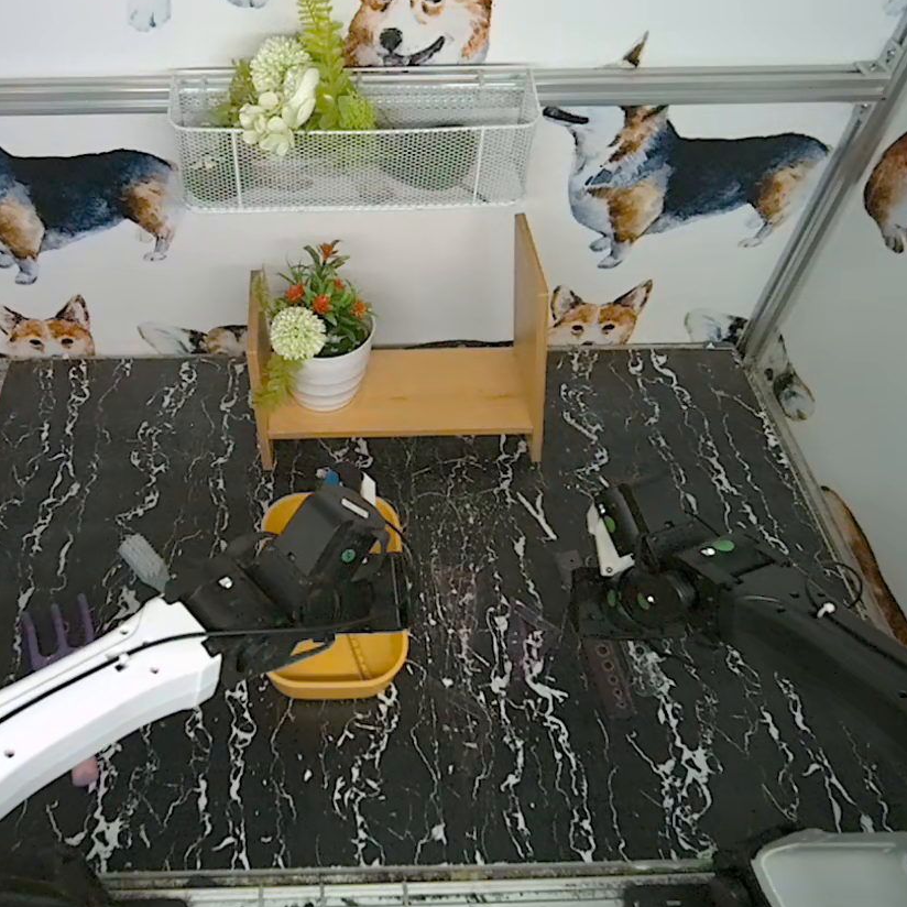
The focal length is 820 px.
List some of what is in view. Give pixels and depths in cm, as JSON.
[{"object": "white wire basket", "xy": [251, 138], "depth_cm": 84.4}, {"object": "wooden shelf", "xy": [406, 393], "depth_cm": 109.1}, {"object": "potted flower plant", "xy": [319, 329], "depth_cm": 94.9}, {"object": "green fern white flowers", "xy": [284, 88], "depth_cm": 80.7}]
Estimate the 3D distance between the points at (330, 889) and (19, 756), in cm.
46.9
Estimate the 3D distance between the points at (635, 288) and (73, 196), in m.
0.802
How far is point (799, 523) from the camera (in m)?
1.054
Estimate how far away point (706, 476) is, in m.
1.096
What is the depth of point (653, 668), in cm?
92.7
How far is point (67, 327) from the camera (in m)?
1.242
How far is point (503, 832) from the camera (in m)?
0.818
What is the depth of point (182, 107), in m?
0.938
